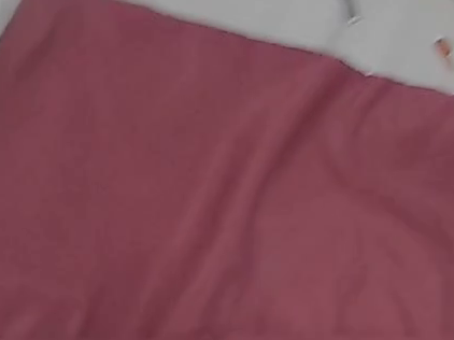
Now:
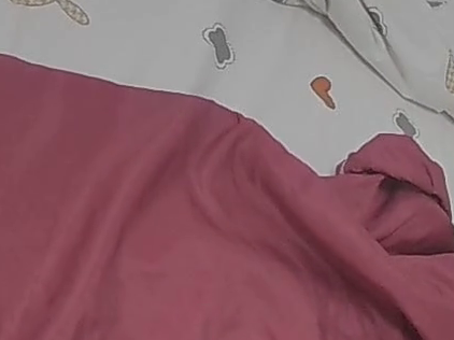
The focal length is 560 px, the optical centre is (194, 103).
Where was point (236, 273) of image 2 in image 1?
[367, 233]
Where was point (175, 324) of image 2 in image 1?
[310, 280]
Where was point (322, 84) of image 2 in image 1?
[444, 46]
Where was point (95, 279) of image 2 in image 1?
[236, 231]
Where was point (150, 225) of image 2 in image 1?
[288, 180]
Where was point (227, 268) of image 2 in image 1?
[359, 227]
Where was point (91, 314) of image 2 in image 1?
[232, 267]
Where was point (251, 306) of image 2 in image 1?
[380, 266]
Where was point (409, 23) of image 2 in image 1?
out of view
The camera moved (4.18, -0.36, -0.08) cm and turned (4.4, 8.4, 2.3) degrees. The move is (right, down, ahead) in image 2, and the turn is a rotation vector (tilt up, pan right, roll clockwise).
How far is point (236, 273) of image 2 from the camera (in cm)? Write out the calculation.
Match in image 1: (367, 233)
Lens distortion: too large to triangulate
Estimated depth ≈ 39.8 cm
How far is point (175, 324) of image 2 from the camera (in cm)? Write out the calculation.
Match in image 1: (310, 280)
Lens distortion: too large to triangulate
Estimated depth ≈ 35.2 cm
